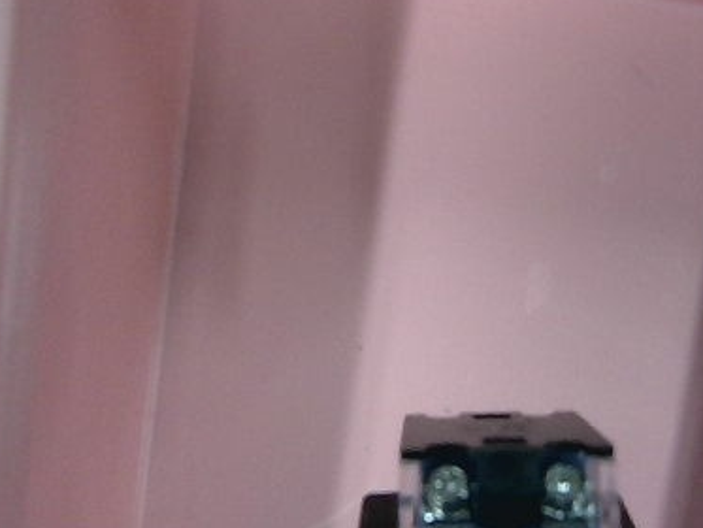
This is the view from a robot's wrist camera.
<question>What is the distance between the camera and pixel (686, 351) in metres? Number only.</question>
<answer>0.251</answer>
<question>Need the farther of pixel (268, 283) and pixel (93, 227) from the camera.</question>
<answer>pixel (268, 283)</answer>
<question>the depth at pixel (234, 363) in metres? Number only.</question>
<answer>0.256</answer>
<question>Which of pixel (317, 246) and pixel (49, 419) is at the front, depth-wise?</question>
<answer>pixel (49, 419)</answer>
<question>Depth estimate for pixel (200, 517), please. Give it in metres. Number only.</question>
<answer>0.263</answer>
